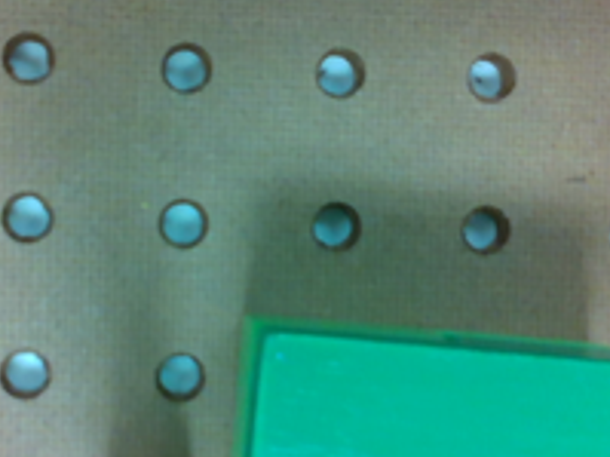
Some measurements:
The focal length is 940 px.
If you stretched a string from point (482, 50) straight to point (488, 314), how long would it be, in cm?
4.4 centimetres

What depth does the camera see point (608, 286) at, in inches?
6.5 inches

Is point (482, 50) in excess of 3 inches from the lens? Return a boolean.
True

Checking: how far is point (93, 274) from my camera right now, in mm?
150 millimetres

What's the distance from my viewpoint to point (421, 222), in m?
0.159 metres

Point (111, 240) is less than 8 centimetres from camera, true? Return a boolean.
False

